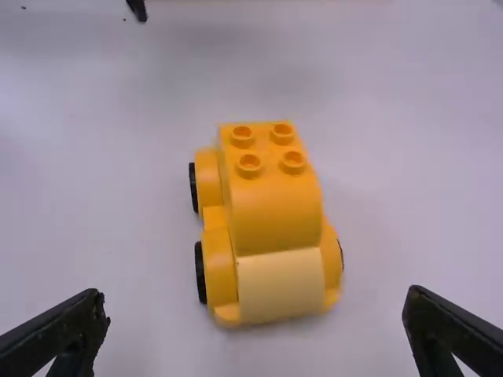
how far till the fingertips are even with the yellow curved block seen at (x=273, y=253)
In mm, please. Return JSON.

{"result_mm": 25}

